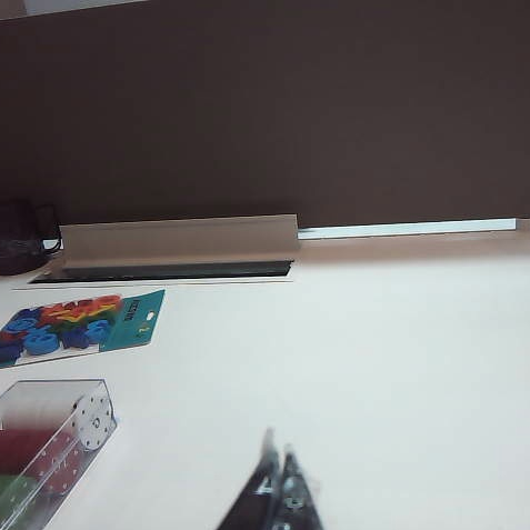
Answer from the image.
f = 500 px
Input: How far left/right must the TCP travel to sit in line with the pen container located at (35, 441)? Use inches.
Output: Around 7.2 inches left.
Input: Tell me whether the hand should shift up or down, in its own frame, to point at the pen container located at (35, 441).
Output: It's down.
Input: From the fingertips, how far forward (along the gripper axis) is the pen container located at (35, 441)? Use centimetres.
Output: Still 15.5 centimetres.
